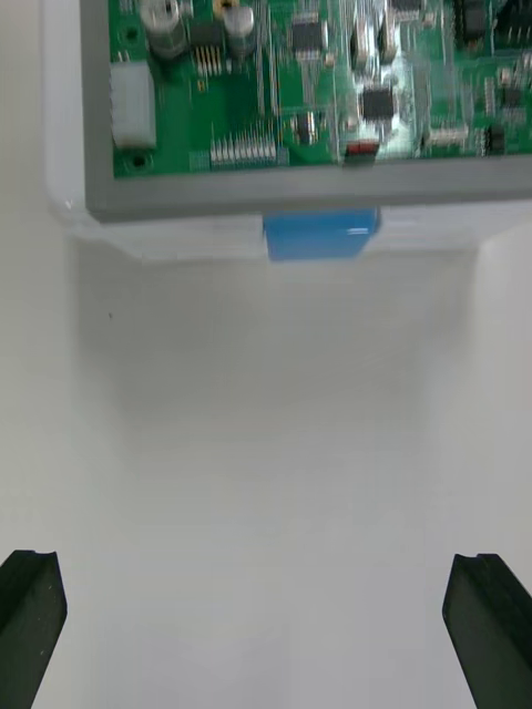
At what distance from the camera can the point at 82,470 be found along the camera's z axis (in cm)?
28.7

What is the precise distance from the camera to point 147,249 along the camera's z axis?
257 millimetres

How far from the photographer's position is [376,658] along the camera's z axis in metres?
0.273

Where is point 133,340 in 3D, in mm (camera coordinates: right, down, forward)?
(-84, -10, 291)

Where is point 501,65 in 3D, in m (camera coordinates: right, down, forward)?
(0.079, -0.095, 0.142)

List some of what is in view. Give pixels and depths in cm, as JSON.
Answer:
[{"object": "board", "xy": [311, 90], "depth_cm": 14.4}, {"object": "blue label", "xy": [320, 235], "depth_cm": 19.2}]

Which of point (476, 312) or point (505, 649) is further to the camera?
point (476, 312)

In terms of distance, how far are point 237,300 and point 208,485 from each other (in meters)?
0.123

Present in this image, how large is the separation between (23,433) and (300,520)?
0.627ft

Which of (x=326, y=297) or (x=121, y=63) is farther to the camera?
(x=326, y=297)

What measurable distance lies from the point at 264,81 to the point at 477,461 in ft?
0.823

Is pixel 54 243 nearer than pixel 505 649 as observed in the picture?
No

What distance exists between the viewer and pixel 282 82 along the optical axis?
0.144m

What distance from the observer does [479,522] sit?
10.90 inches

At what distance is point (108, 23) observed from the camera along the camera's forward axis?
0.481 feet

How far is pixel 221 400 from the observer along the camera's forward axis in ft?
0.945

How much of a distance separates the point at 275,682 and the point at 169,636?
0.244 feet

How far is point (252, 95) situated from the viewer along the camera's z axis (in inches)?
5.69
